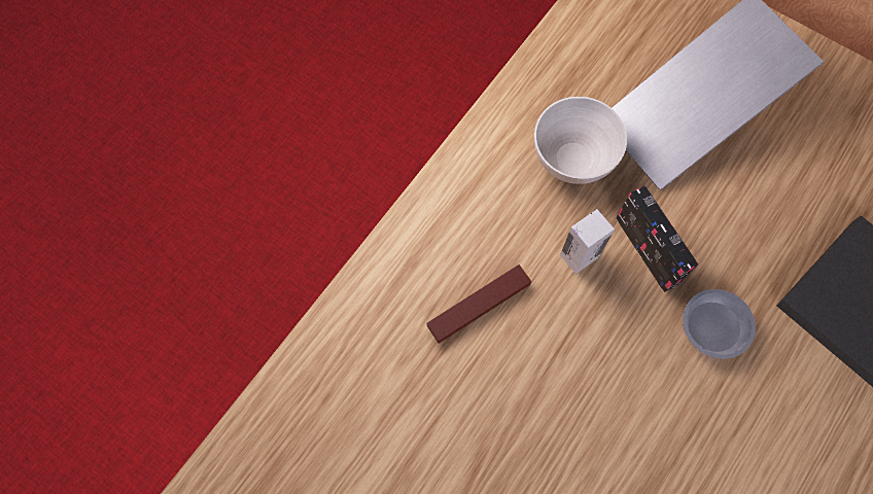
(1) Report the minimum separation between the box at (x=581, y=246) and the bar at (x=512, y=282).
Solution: 55 mm
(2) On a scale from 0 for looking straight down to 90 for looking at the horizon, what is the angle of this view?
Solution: 20°
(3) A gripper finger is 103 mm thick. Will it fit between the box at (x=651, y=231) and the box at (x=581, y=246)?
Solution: no
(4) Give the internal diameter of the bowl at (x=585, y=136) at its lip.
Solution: 112 mm
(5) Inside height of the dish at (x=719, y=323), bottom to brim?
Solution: 18 mm
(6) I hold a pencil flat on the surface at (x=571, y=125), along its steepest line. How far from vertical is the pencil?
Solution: 39°
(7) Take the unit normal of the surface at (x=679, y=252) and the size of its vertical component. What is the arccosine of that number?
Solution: 0°
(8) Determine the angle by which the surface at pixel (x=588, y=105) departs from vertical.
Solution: 10°
